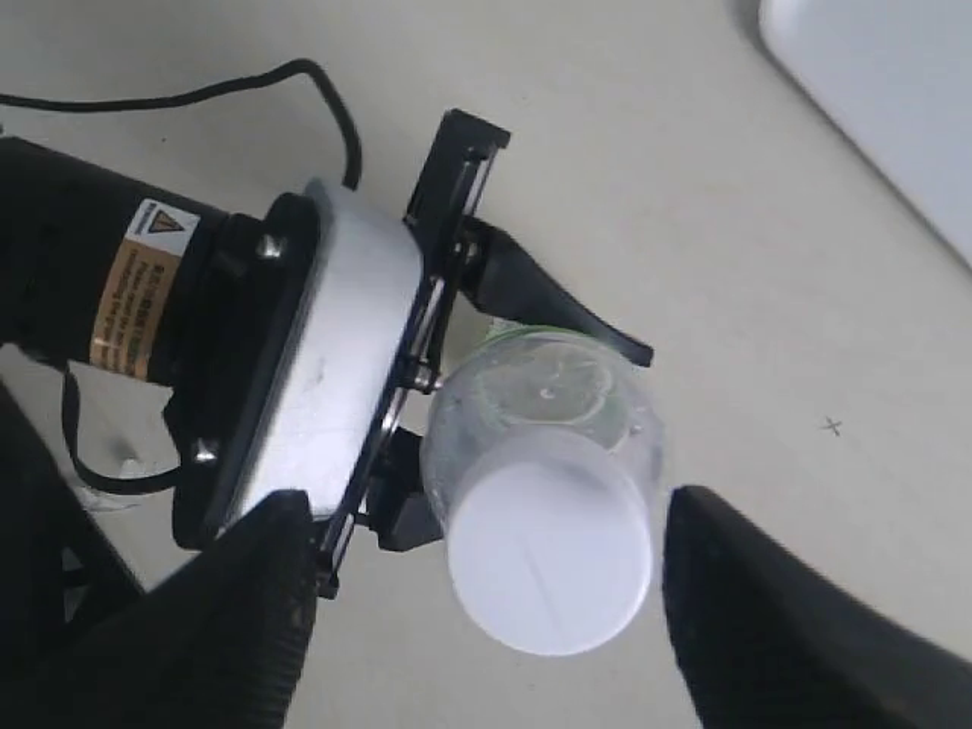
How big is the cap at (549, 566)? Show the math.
True span ≈ 4.2 cm
Edges: (549, 429), (549, 655)
Span in the image = 655 - 429 = 226 px
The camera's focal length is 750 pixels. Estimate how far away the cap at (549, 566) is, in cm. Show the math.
Distance from the camera = focal length × true span / span in the image = 750 × 4.2 / 226 = 13.9 cm
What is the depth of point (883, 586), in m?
0.336
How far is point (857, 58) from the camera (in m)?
0.354
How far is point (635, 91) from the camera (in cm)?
37.2
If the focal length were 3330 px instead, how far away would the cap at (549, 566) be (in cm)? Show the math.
Distance from the camera = focal length × true span / span in the image = 3330 × 4.2 / 226 = 61.9 cm
